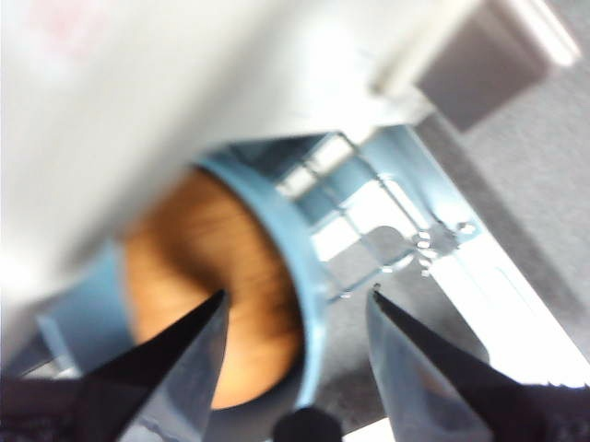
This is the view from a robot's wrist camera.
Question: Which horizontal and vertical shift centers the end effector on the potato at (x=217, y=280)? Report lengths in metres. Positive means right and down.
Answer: -0.029, -0.002

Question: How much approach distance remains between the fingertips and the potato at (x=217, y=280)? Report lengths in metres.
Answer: 0.009

